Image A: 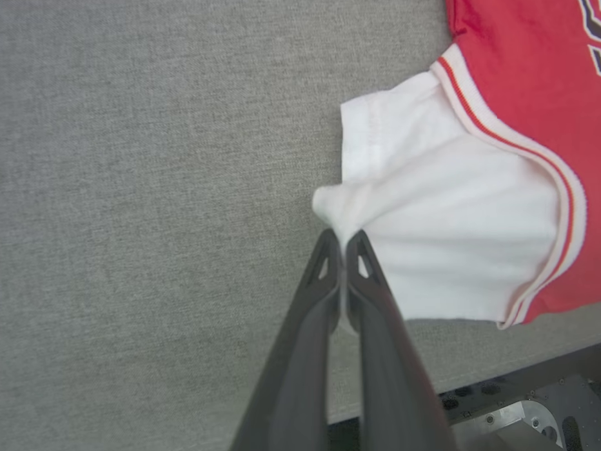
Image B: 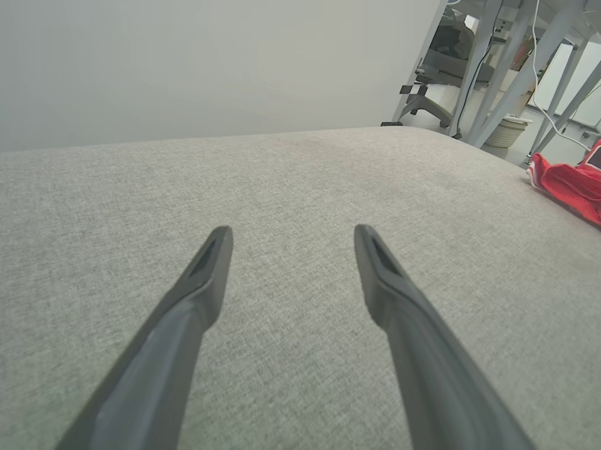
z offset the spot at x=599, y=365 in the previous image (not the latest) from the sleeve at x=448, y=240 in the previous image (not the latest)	22.0 centimeters
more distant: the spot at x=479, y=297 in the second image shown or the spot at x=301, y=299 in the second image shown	the spot at x=479, y=297 in the second image shown
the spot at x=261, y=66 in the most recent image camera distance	46.8 centimeters
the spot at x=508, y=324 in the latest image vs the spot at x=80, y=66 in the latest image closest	the spot at x=508, y=324 in the latest image
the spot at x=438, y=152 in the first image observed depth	14.4 centimeters
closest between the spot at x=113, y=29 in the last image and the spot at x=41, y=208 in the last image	the spot at x=41, y=208 in the last image
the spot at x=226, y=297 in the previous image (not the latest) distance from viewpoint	14.3 centimeters
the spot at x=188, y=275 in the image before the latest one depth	14.1 centimeters
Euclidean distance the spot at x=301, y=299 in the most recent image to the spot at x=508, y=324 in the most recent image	11.3 centimeters
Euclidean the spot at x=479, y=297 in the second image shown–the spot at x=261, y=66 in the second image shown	44.2 centimeters
